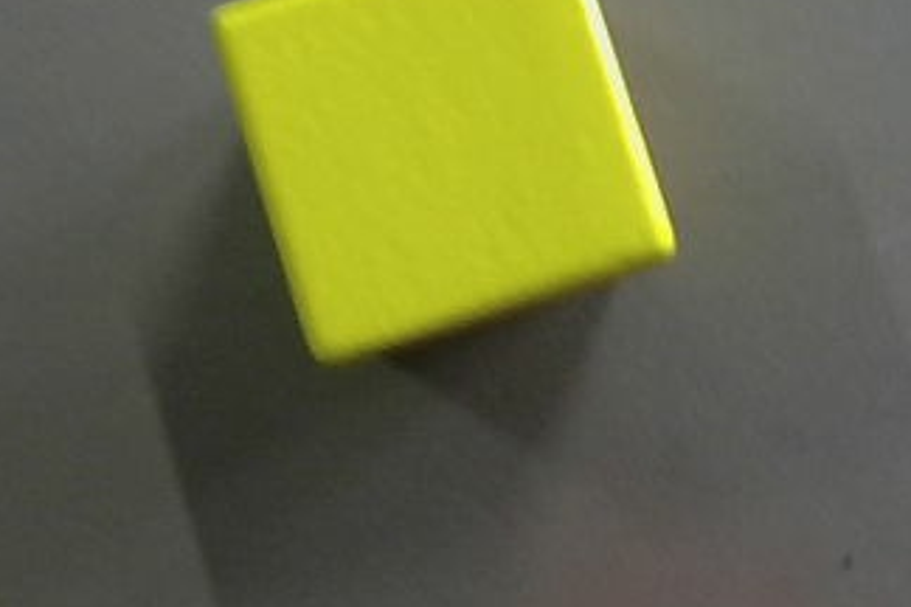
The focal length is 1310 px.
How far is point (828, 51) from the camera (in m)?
0.219
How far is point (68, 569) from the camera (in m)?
0.216
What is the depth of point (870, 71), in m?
0.219
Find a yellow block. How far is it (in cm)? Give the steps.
Position in the image: (431, 102)
Endpoints: (262, 190), (619, 78)
Apparent span = sqrt((619 - 262)**2 + (190 - 78)**2) = 374 px
Actual span ~ 4.8 cm
Distance = focal length * actual span / apparent span = 1310 * 4.8 / 374 = 16.8 cm
